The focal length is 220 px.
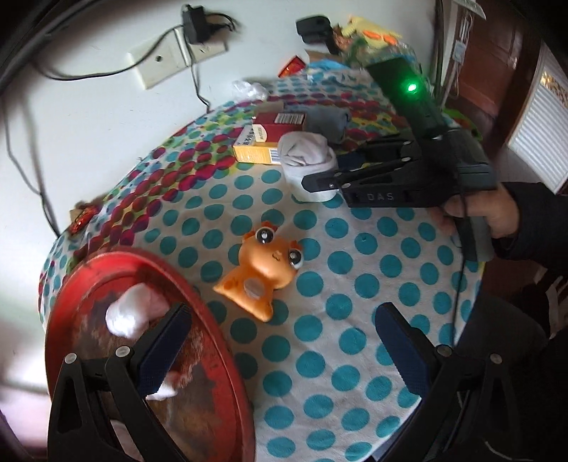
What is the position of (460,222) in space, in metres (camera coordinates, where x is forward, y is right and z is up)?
(0.152, 0.163, 0.017)

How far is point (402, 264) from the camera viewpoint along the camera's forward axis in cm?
19.4

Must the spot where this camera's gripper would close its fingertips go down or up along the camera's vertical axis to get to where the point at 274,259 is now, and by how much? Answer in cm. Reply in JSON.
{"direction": "up", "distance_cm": 2.1}

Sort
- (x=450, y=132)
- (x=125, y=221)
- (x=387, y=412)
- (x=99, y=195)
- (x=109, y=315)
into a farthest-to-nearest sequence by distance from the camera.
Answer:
(x=99, y=195), (x=125, y=221), (x=109, y=315), (x=387, y=412), (x=450, y=132)

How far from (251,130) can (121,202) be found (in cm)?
23.5

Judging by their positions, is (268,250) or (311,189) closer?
(268,250)

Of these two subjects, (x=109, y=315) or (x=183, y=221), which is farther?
(x=183, y=221)

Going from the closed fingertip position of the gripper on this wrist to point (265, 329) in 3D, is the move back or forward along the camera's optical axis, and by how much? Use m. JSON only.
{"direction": "forward", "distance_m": 0.050}

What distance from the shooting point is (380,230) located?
213 millimetres

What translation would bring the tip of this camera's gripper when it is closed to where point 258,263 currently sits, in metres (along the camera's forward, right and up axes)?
(0.035, -0.018, 0.018)

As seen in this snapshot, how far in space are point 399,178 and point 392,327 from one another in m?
0.099

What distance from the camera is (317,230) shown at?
0.221 metres

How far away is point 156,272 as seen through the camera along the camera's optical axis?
0.648 ft

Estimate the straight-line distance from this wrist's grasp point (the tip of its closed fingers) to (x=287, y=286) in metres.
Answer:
0.067

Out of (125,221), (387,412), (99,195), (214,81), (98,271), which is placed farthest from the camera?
(214,81)

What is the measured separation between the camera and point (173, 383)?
0.147 m

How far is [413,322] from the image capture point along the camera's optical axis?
166 mm

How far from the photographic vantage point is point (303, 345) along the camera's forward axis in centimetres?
17.1

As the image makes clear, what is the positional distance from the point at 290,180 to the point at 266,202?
0.140 feet

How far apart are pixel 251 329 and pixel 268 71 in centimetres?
51.4

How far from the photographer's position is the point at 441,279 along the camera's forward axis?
0.592 ft

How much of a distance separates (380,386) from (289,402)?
79 millimetres

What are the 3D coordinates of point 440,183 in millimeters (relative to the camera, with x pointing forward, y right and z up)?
(111, 101, 38)

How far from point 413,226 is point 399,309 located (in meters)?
0.094

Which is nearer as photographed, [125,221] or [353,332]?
[353,332]

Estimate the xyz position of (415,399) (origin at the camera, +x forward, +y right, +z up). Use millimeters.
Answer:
(132, 120, -142)

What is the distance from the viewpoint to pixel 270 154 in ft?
0.842
